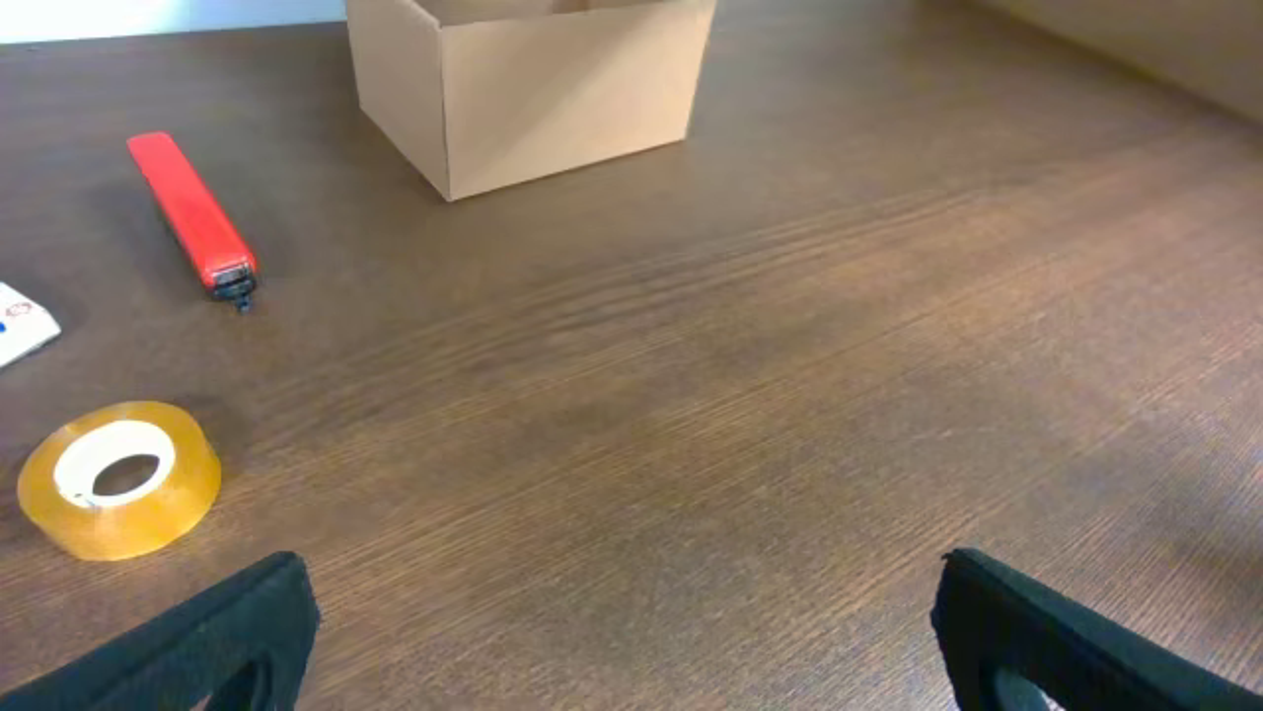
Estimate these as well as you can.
Input: Would a 1 cm slot accommodate the stick widthwise?
(1) Yes (2) No
Output: 2
Input: If I'm looking through this camera, how far away is the box?
(1) 36.4 cm (2) 22.4 cm (3) 13.7 cm
Output: 1
Input: Estimate depth: the stick.
(1) 9.3 cm (2) 5.3 cm (3) 29.3 cm (4) 16.5 cm
Output: 3
Input: Estimate depth: the roll.
(1) 23.5 cm (2) 14.6 cm (3) 9.1 cm
Output: 1
